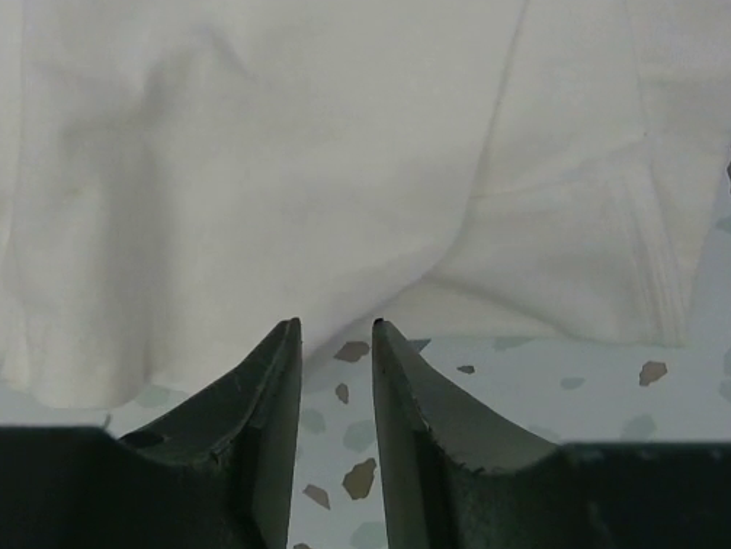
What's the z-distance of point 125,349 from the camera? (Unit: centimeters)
22.2
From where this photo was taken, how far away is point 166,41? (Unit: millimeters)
192
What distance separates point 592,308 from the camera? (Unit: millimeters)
208
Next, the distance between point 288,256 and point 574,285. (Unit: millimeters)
103
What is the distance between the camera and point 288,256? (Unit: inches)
8.3
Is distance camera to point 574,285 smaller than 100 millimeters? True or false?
false
